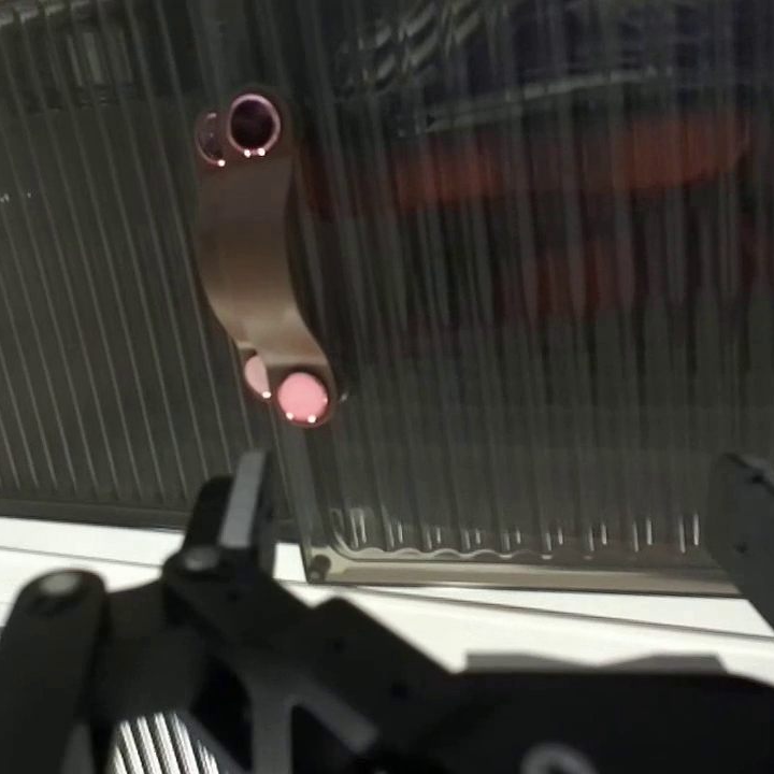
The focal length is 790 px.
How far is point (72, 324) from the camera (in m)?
0.301
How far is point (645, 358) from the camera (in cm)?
25.6
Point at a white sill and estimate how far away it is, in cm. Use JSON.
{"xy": [82, 542], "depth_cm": 33.4}
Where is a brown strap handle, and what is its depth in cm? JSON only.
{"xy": [247, 257], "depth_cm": 24.0}
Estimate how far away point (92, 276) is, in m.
0.290
